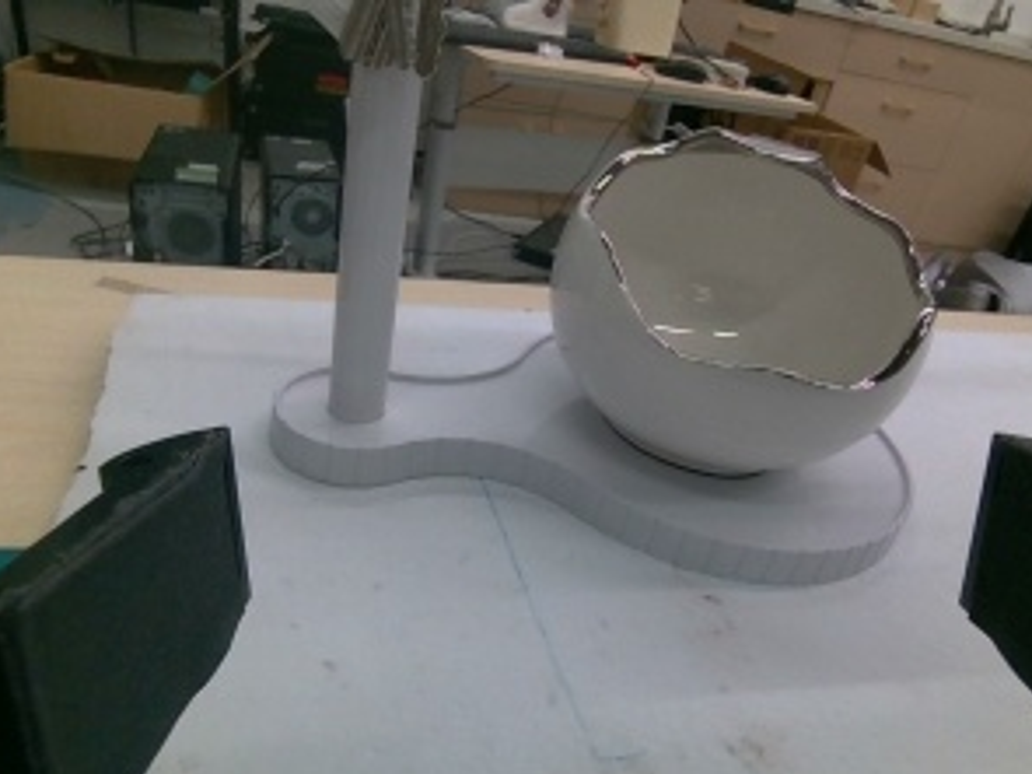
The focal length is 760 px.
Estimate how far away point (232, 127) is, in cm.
247.2
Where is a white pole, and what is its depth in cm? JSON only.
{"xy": [386, 85], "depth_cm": 21.6}
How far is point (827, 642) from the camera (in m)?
0.244
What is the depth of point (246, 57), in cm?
243.9
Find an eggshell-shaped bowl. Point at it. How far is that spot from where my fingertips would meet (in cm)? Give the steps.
Where the fingertips would meet: at (593, 470), depth ≈ 11.4 cm
Eggshell-shaped bowl: at (746, 306), depth ≈ 32.6 cm
Forward = object depth - fingertip depth = 32.6 - 11.4 = 21.2 cm
Right of the fingertips ≈ 8.4 cm
Down from the fingertips ≈ -5.6 cm
Straight-line distance = √(forward² + right² + down²) = √(21.2² + 8.4² + (-5.6)²) = 23.5 cm
